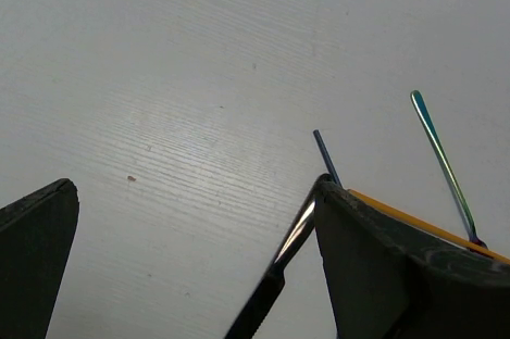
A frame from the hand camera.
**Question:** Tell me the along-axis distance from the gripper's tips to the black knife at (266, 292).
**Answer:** 4.6 cm.

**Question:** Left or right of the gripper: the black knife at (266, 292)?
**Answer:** Right, I think.

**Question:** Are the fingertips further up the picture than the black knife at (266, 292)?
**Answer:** Yes.

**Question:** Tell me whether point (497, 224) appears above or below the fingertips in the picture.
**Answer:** Point (497, 224) appears below the fingertips in the picture.

